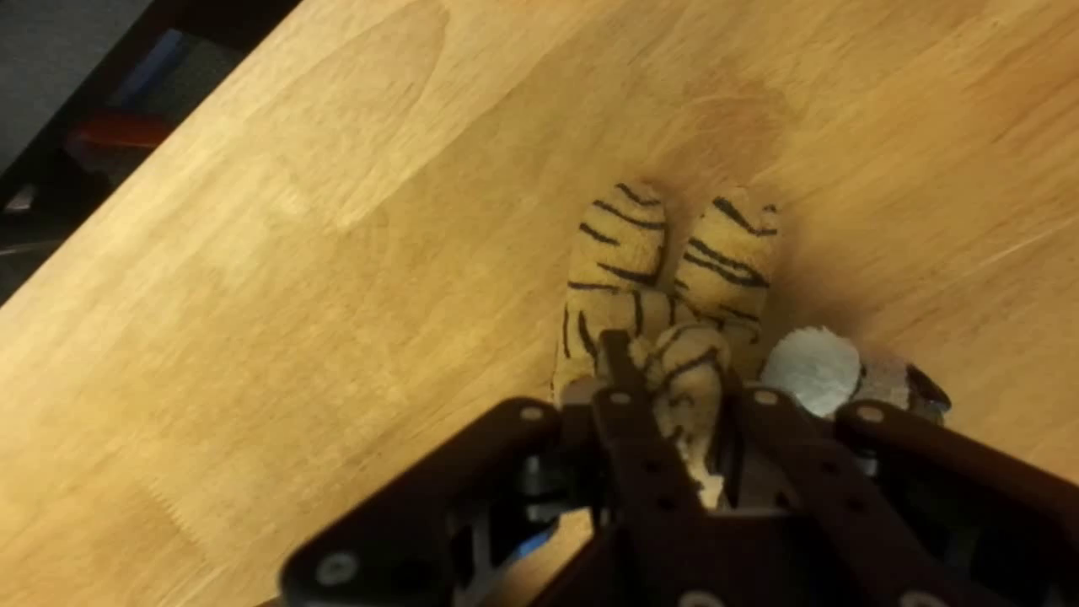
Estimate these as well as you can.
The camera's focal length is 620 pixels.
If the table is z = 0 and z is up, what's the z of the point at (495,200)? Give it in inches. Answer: 0.0
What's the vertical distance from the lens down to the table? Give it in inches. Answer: 8.8
